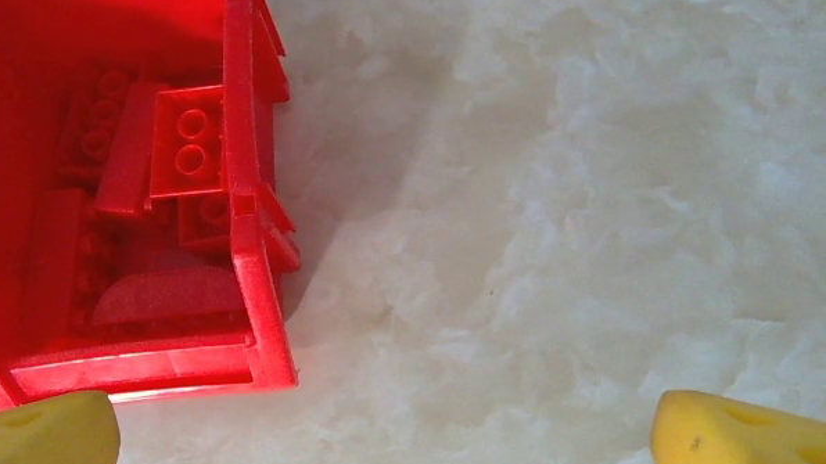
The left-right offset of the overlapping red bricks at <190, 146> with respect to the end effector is 7.9 centimetres left.
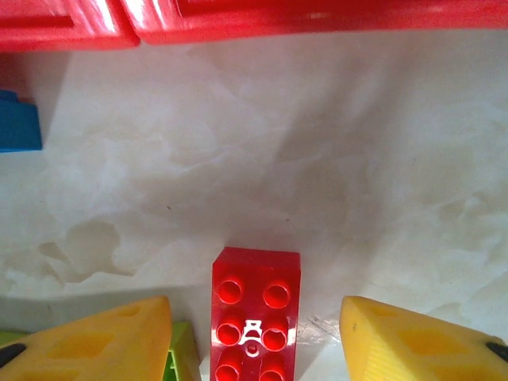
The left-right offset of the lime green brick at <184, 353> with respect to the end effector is 2.9 centimetres left.
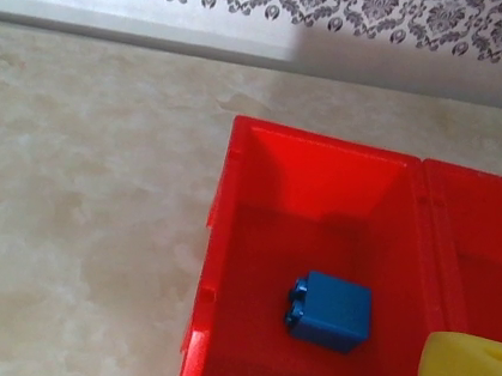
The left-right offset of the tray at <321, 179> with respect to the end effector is 9.0 centimetres right.
